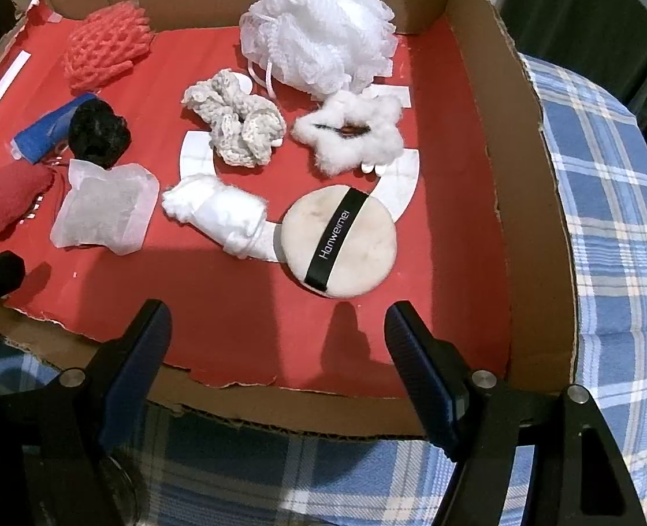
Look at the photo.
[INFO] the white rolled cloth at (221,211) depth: 15.7cm
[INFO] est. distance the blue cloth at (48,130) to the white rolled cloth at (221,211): 14.6cm
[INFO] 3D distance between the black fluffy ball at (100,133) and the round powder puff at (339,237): 14.8cm
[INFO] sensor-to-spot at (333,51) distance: 16.9cm
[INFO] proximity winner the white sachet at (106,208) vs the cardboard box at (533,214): the cardboard box
